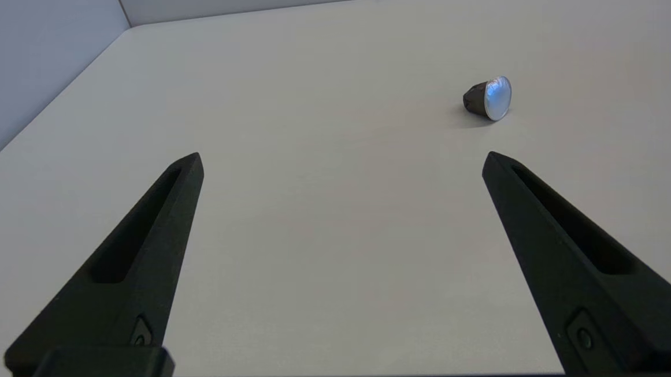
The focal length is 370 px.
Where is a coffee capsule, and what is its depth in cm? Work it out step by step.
Location: (490, 99)
Edge pixels: (482, 82), (496, 121)
Size in pixels = √((496 - 482)² + (121 - 82)²) = 41 px
True size ≈ 3.4 cm
Distance = focal length · true size / size in pixels = 370 · 3.4 / 41 = 30.7 cm
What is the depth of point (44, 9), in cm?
44.3
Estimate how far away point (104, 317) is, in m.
0.06
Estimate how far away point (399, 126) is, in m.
0.32
